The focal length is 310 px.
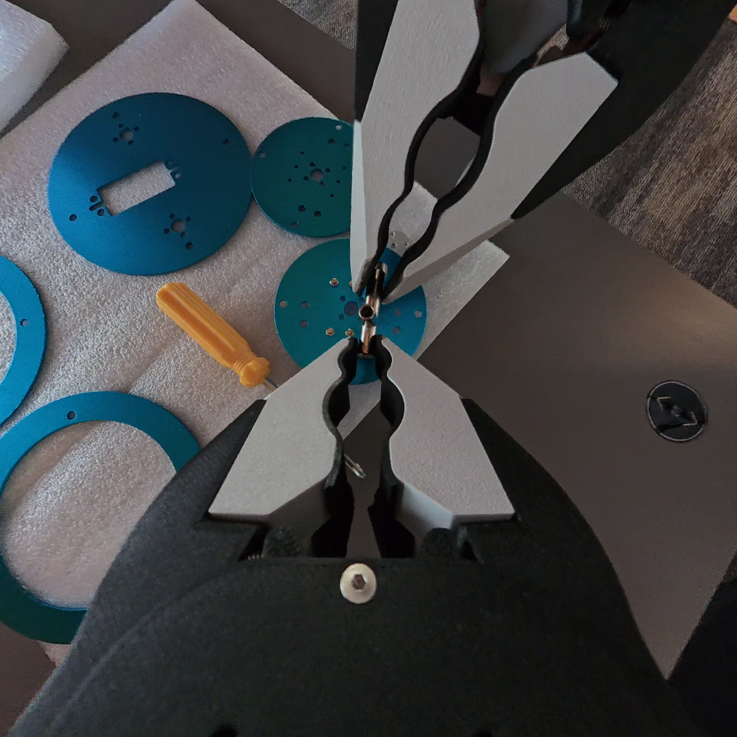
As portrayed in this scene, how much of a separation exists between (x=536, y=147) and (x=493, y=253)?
3.50 inches

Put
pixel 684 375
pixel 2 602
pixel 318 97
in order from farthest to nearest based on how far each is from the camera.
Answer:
1. pixel 318 97
2. pixel 684 375
3. pixel 2 602

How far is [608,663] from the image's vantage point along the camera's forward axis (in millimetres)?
42

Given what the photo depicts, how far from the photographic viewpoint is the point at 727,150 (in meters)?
1.019

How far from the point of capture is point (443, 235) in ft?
0.395

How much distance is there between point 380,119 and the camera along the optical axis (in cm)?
10.2

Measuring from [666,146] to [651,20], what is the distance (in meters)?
1.455

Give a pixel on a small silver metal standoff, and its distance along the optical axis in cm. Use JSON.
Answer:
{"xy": [366, 334], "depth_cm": 14.3}

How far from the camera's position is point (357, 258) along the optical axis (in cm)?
13.7

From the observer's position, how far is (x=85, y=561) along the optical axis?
154mm

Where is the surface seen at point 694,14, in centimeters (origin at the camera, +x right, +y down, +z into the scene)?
(8.2, -8.9, 7.8)

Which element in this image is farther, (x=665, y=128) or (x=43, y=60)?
(x=665, y=128)

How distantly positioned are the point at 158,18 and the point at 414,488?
1.075 feet

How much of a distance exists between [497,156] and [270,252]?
0.420 ft

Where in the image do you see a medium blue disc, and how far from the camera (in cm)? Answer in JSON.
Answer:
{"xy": [303, 179], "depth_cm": 18.6}

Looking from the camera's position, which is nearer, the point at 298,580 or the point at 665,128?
the point at 298,580

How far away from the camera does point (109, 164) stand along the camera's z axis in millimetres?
186

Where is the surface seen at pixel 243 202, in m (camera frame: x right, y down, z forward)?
(-0.075, -0.099, 0.184)

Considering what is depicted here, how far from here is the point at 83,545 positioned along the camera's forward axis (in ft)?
0.508

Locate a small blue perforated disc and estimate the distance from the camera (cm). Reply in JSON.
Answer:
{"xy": [319, 319], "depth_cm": 16.5}
